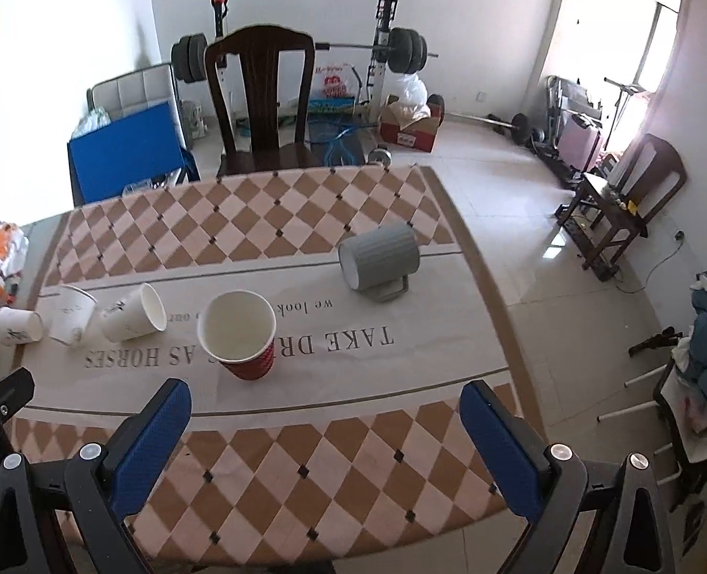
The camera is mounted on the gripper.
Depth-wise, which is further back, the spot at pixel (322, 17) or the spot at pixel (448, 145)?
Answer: The spot at pixel (448, 145) is the farther one.
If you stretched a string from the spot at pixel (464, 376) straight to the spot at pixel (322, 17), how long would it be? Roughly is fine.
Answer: 227 cm
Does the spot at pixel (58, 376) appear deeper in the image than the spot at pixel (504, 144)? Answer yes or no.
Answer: No.
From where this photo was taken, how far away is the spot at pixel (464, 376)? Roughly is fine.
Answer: About 45 cm.
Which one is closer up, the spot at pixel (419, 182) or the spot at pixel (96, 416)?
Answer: The spot at pixel (96, 416), it seems.
